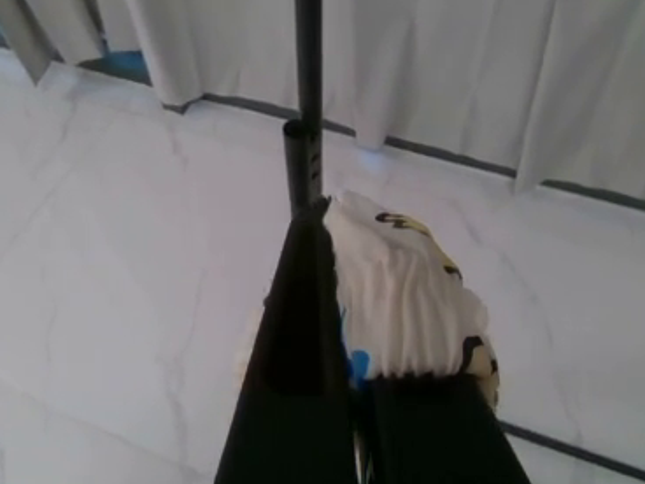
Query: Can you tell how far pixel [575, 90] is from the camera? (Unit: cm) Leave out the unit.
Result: 122.3
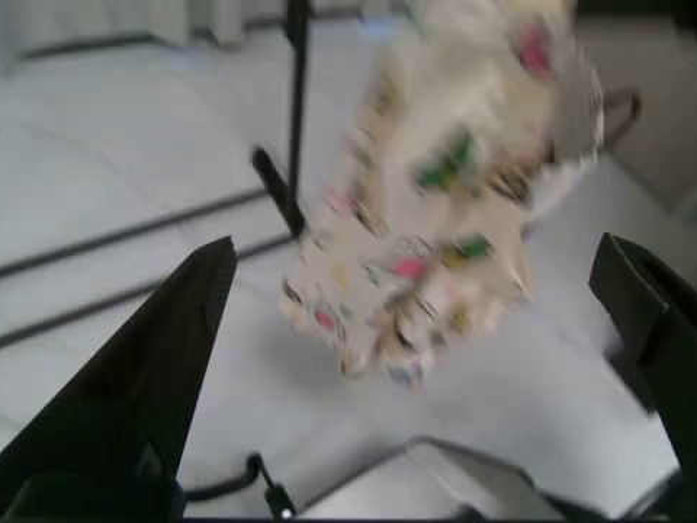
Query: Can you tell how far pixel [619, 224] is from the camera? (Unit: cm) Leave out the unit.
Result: 124.2
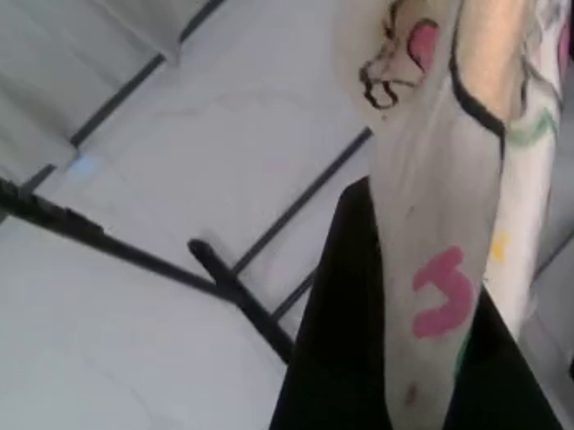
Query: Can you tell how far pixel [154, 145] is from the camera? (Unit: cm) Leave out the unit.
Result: 140.8
